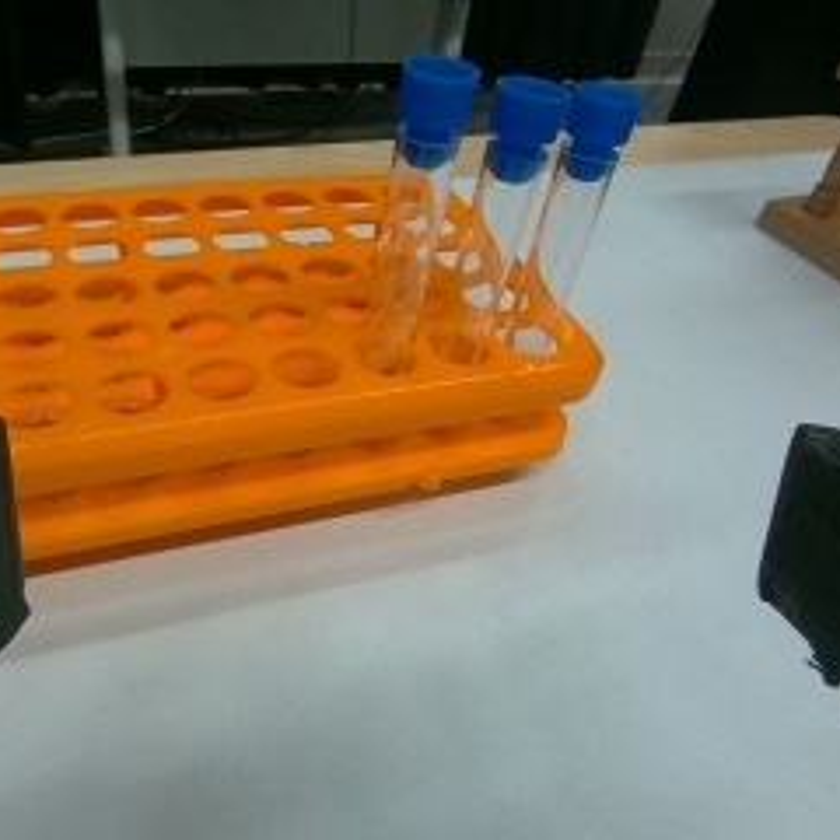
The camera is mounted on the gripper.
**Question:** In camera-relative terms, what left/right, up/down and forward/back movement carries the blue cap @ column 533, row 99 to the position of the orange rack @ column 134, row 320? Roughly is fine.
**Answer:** Left by 0.10 m, down by 0.04 m, forward by 0.05 m

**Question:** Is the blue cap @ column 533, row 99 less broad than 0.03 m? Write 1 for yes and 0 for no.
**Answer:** 1

